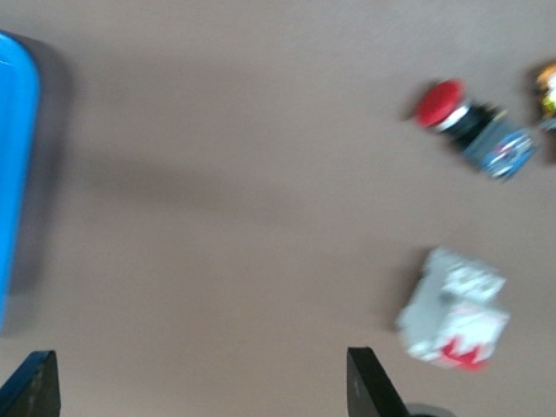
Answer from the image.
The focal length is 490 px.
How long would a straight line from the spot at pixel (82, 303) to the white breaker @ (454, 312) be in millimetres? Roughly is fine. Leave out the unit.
298
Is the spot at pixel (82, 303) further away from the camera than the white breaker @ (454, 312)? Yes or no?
Yes.
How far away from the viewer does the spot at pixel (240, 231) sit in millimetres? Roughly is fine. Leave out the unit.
399
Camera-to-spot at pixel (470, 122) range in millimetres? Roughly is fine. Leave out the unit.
348
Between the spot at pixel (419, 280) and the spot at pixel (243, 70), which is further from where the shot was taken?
spot at pixel (419, 280)
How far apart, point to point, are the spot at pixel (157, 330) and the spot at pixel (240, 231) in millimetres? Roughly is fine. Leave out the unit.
119
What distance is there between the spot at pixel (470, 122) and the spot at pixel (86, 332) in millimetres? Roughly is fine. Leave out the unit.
356
